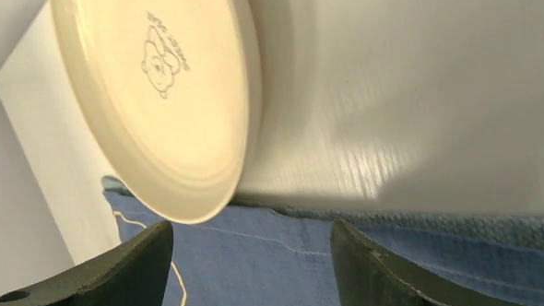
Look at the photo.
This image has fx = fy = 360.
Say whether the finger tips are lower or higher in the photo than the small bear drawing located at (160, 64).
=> The finger tips are lower in the photo.
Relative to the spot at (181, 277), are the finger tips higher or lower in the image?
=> In the image, the finger tips appear higher than the spot at (181, 277).
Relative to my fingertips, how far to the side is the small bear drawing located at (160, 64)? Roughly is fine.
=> Lining my fingers up with the small bear drawing located at (160, 64) takes a sideways move of 2 inches left.
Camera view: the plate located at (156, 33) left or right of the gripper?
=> From the hand's current position, the plate located at (156, 33) is to the left.
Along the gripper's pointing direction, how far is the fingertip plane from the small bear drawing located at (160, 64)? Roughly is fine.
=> Counting only the direction the gripper points, the small bear drawing located at (160, 64) is ahead of the jaw tips by 4 inches.
